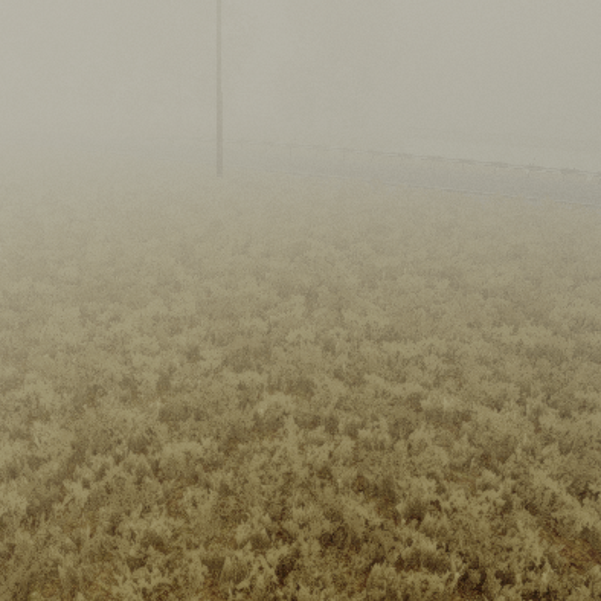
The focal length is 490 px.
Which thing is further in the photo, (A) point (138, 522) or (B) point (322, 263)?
(B) point (322, 263)

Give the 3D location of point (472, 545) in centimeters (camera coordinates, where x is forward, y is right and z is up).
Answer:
(541, 184, -264)

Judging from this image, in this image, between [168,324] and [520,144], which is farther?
[520,144]

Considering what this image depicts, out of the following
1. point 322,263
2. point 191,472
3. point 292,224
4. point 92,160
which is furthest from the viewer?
point 92,160

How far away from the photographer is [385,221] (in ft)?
59.4

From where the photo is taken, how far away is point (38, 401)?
774cm

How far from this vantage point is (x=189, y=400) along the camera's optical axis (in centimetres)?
726

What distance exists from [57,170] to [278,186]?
10.9m

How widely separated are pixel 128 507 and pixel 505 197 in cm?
2454

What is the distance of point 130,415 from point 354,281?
7.22 meters

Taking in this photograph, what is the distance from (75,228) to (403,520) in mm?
12954

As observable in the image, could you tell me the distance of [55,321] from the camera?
9.65m

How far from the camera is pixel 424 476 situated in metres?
6.15

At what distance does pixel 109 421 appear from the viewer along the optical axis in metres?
6.47

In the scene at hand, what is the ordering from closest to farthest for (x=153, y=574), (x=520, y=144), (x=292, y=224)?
(x=153, y=574)
(x=292, y=224)
(x=520, y=144)

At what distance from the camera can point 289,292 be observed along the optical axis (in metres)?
12.0

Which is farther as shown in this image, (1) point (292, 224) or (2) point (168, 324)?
(1) point (292, 224)

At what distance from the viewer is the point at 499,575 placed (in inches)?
214

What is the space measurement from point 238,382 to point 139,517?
2676 millimetres

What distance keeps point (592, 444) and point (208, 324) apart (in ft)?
22.5
